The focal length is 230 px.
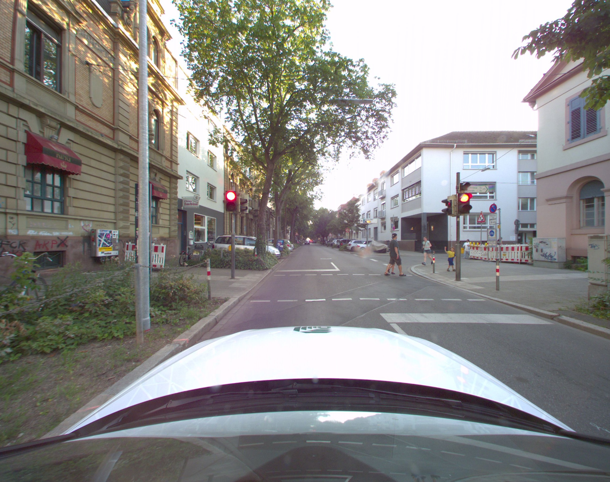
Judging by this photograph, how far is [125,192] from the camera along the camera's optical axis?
1021 cm

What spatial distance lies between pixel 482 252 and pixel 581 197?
6306 millimetres

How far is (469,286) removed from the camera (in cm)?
741

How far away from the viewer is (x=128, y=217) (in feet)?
33.5

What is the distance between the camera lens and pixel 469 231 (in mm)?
22616

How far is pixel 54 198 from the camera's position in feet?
24.8

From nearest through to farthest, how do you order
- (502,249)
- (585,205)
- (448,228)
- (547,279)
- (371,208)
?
(547,279) < (585,205) < (502,249) < (448,228) < (371,208)

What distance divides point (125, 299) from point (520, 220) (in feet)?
93.4

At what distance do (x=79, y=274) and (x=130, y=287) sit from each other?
0.90m

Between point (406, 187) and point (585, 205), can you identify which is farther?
point (406, 187)

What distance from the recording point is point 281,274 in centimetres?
1017

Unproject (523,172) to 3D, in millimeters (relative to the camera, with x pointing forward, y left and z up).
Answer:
(23300, -21828, 6722)

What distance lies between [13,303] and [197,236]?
55.8 feet

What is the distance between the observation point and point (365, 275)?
9565 mm

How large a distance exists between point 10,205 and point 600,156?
20226 mm

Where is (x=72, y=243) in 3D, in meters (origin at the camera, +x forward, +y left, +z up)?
(7.90, 8.19, -0.13)

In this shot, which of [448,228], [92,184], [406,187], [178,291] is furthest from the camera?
[406,187]

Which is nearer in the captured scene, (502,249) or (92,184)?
(92,184)

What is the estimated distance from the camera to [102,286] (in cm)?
393

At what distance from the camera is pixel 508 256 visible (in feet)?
44.7

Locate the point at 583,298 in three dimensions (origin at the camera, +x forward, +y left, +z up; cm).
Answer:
(521, -628, -133)

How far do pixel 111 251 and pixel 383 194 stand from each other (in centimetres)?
3162

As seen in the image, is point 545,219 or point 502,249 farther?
point 502,249
